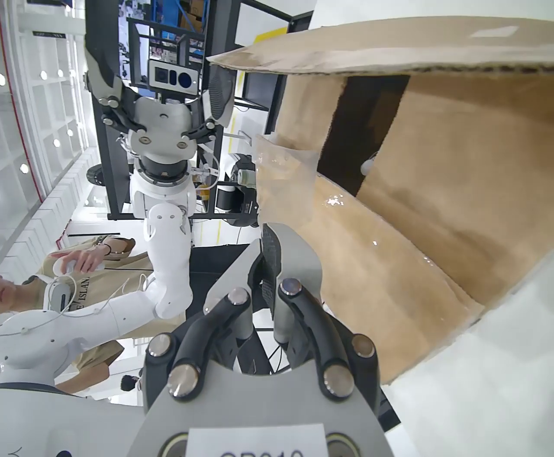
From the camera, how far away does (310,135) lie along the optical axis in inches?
9.29

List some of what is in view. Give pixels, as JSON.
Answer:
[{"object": "clear tape strip", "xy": [283, 182]}]

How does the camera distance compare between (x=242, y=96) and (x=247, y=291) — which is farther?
(x=242, y=96)

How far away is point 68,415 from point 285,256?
1.380ft

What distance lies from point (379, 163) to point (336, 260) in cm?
9.7

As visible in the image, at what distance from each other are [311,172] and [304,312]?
0.596 ft

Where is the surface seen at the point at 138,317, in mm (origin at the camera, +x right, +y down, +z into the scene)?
(-308, 219, 487)

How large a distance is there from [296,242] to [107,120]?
231 millimetres

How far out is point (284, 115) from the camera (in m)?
0.280

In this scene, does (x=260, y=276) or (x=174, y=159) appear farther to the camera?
(x=174, y=159)

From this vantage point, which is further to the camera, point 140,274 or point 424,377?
point 140,274

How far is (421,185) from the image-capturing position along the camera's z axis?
0.461 ft

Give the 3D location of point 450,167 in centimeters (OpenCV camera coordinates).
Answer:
(11.2, -3.5, 12.4)

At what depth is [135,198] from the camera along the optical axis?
32.9cm

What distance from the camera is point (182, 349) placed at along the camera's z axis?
0.207ft

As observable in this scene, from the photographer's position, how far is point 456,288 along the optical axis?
12.1 centimetres

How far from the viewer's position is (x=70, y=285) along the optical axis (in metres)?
0.766

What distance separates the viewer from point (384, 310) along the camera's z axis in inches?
6.44
